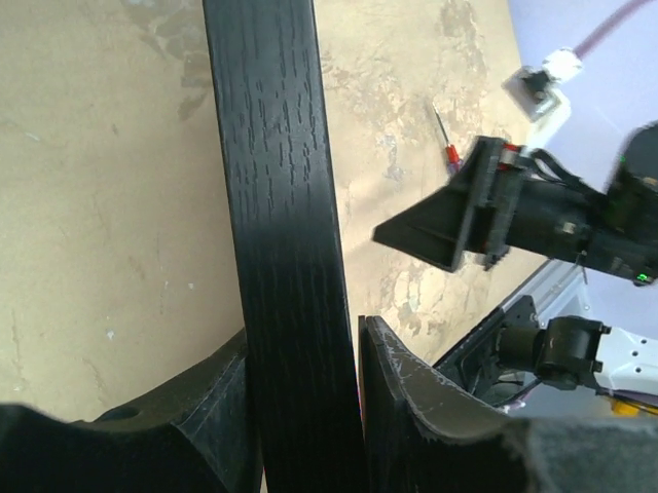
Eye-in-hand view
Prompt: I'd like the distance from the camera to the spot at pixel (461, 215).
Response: 0.323 m

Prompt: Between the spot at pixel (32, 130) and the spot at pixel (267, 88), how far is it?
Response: 0.284 m

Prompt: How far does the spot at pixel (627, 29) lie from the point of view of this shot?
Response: 0.604 m

